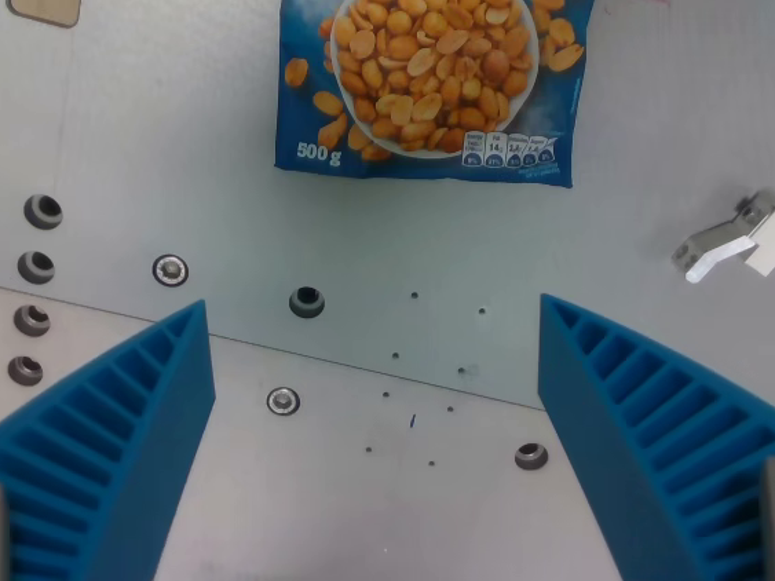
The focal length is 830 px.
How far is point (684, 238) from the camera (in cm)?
41.5
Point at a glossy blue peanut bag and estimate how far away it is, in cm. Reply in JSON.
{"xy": [434, 54], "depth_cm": 35.2}
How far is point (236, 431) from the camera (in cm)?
46.1
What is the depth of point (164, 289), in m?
0.43
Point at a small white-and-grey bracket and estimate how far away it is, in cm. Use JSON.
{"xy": [764, 233], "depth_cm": 39.2}
